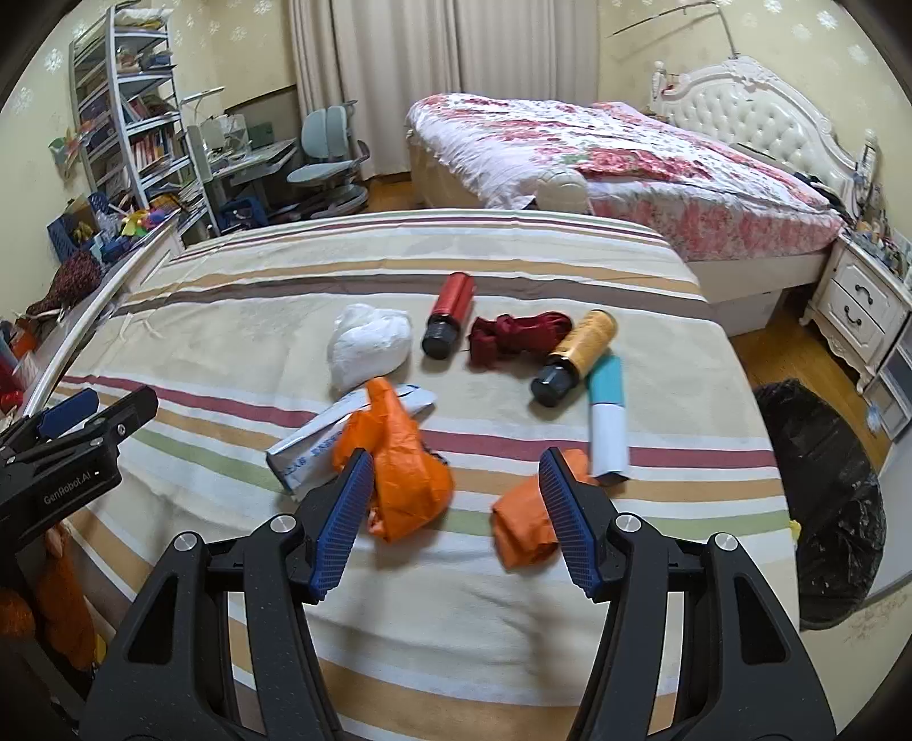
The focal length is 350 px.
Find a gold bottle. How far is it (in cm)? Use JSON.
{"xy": [579, 355], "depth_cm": 18.5}
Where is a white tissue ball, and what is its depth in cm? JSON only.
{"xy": [370, 344], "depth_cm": 18.3}
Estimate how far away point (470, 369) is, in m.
0.210
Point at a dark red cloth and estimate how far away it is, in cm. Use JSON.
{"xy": [513, 336], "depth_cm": 20.0}
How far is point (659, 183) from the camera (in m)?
0.580
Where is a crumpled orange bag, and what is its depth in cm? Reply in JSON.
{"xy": [398, 472], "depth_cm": 13.2}
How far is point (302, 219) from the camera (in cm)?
202.4
